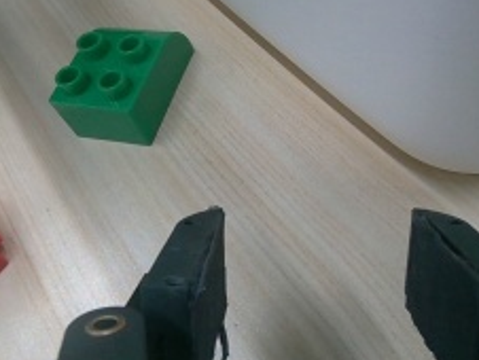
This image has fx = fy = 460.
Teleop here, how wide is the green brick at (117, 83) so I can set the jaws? approx. 35 millimetres
